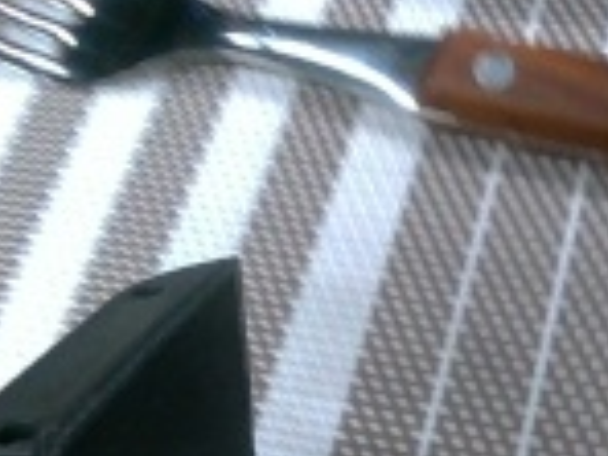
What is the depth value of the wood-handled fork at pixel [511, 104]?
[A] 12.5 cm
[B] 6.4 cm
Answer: A
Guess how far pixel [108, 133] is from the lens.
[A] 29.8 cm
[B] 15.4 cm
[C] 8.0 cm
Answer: B
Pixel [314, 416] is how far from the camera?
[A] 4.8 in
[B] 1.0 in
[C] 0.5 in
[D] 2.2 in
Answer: A
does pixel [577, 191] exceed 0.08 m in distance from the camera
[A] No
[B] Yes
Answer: B
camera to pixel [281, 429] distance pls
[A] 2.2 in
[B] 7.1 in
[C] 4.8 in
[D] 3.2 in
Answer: C
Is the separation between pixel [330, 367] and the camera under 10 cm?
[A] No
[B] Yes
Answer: A
